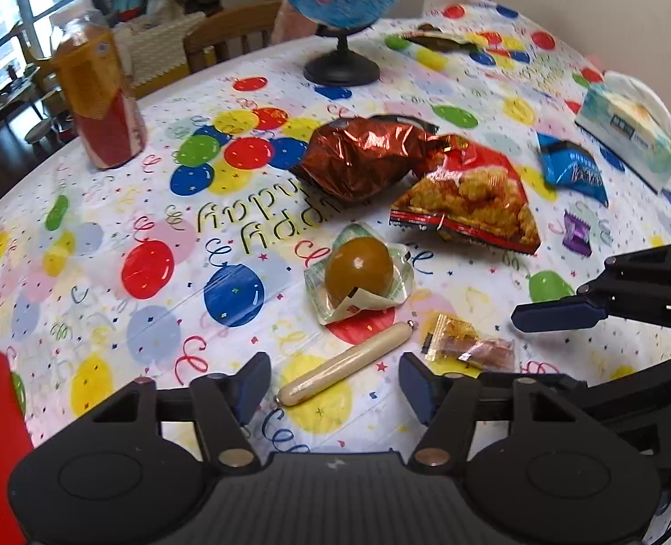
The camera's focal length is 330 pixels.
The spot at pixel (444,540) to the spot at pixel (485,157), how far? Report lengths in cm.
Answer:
21.0cm
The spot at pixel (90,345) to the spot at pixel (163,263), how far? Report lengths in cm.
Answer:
7.9cm
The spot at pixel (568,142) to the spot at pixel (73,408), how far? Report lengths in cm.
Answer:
46.6cm
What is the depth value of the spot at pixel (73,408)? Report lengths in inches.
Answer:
6.0in
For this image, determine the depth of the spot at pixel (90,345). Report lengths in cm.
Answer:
17.8cm
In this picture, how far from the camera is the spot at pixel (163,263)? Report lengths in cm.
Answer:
21.5cm
